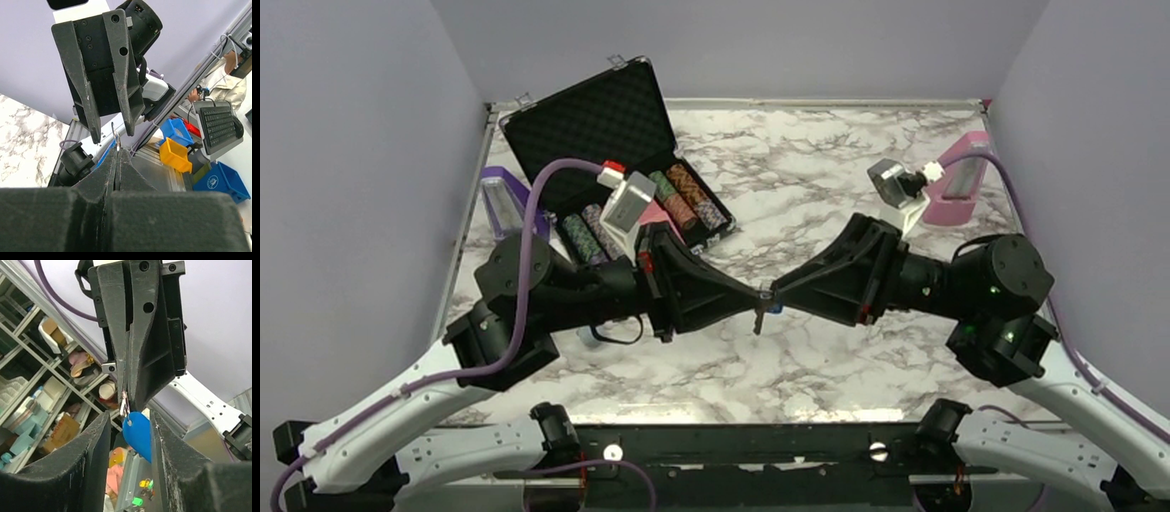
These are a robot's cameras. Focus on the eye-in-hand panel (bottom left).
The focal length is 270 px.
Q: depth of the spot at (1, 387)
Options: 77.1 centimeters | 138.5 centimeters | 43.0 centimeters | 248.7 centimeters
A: 248.7 centimeters
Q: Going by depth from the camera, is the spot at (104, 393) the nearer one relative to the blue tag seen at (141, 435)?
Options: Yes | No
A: No
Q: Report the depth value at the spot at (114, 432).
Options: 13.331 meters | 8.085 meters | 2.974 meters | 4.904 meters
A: 2.974 meters
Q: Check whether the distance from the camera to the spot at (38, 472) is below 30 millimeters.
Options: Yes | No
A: No
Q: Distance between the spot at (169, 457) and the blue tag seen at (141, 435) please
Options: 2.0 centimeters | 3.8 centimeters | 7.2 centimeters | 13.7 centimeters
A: 7.2 centimeters
